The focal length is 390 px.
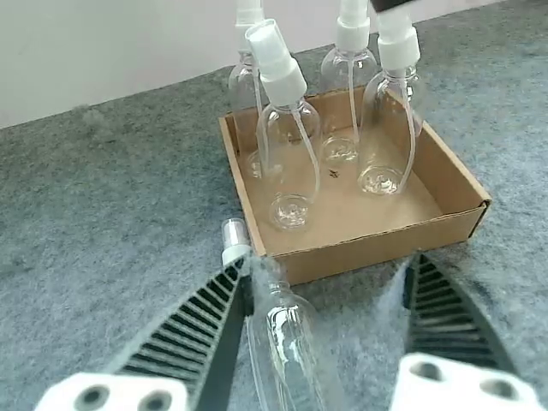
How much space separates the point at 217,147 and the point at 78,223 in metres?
0.13

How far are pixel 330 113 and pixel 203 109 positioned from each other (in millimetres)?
139

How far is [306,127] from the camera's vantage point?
231 millimetres

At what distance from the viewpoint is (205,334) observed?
0.10 metres

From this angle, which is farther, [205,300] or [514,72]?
[514,72]

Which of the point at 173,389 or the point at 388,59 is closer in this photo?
the point at 173,389

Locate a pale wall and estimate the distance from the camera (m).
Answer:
(104, 52), 0.396 m

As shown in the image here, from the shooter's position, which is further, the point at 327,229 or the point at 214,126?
the point at 214,126

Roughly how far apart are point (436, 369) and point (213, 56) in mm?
425

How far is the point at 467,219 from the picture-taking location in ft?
0.82

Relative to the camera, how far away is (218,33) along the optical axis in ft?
1.39

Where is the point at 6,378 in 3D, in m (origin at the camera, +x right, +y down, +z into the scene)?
(-0.159, 0.104, 0.230)

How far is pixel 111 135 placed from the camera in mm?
383

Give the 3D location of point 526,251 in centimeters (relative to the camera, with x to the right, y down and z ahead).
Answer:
(17.2, 3.2, 26.4)

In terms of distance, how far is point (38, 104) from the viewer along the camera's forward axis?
0.40 meters

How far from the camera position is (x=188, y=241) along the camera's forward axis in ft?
0.95

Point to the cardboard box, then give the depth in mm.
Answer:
(385, 245), 247 mm

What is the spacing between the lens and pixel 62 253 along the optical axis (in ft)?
0.95

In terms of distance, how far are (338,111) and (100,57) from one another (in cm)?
25.0
